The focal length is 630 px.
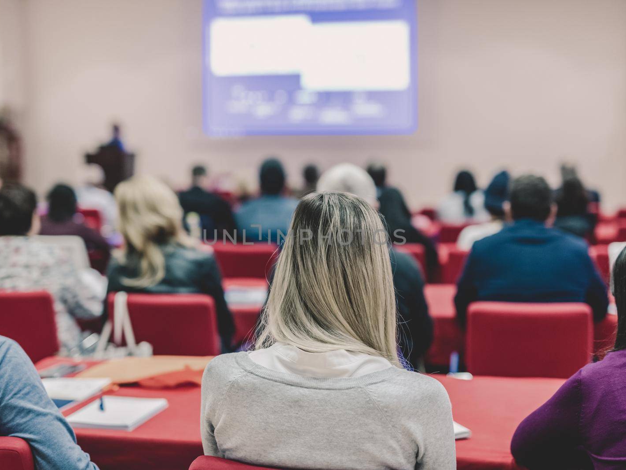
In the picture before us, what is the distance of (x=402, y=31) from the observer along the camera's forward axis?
980 cm

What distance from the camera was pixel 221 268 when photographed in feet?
13.9

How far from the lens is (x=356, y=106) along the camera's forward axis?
10043 mm

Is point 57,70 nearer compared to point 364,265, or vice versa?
point 364,265

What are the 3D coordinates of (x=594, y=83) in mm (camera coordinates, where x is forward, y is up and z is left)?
(10181, 2420, -4481)

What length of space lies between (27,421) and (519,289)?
2.15 meters

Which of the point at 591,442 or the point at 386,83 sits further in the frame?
the point at 386,83

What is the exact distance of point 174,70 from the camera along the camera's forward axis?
1113 centimetres

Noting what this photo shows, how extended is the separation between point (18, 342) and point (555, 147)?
9.40 metres

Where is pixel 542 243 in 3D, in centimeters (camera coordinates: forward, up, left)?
(284, -4, -102)

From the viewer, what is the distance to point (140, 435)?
62.4 inches

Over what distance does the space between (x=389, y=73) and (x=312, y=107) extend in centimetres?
132

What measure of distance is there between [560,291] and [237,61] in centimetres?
829

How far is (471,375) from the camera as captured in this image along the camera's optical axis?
7.98 ft

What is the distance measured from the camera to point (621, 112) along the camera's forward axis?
10.2 metres

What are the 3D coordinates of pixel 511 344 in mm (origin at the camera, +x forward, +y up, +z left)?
(2279, -392, -711)

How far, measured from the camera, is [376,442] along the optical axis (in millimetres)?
1169

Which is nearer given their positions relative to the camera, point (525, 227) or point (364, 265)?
point (364, 265)

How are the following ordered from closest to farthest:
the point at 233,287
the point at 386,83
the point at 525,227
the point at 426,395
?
1. the point at 426,395
2. the point at 525,227
3. the point at 233,287
4. the point at 386,83

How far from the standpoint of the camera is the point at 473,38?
10.3 meters

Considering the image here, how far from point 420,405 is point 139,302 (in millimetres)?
1539

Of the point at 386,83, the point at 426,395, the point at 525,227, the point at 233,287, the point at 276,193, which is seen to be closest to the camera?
the point at 426,395

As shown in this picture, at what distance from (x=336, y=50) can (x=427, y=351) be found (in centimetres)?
770
